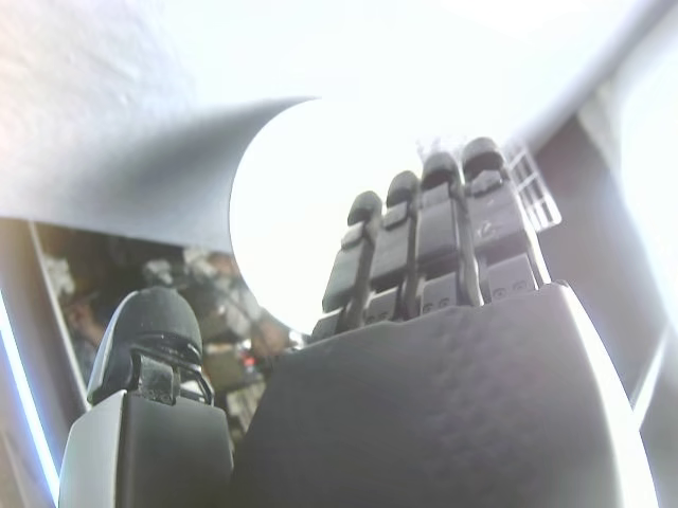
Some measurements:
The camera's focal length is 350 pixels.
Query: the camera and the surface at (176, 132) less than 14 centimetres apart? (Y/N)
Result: N
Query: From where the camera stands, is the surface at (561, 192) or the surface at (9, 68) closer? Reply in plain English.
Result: The surface at (9, 68), it seems.
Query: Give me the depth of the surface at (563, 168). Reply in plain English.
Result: 68.2 centimetres, roughly.
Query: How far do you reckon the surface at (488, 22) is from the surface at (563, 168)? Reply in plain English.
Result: My estimate is 50.8 centimetres.
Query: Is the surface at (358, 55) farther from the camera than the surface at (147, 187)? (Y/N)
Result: N
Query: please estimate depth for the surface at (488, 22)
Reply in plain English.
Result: Approximately 26.8 centimetres.
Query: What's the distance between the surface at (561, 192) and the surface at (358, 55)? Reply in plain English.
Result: I'd say 62.7 centimetres.
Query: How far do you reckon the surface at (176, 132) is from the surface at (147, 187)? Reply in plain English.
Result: ~7.7 centimetres
